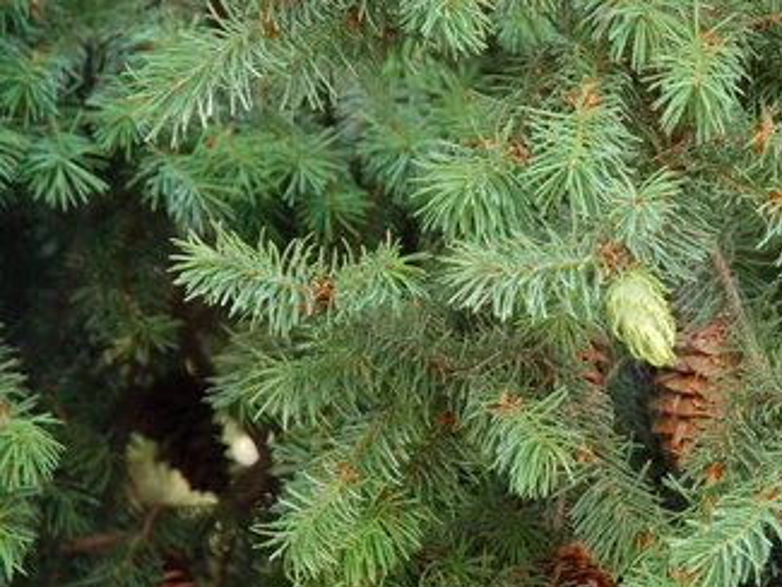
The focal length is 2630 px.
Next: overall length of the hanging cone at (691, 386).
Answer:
6.3cm.
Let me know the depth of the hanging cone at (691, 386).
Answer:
106.9cm.
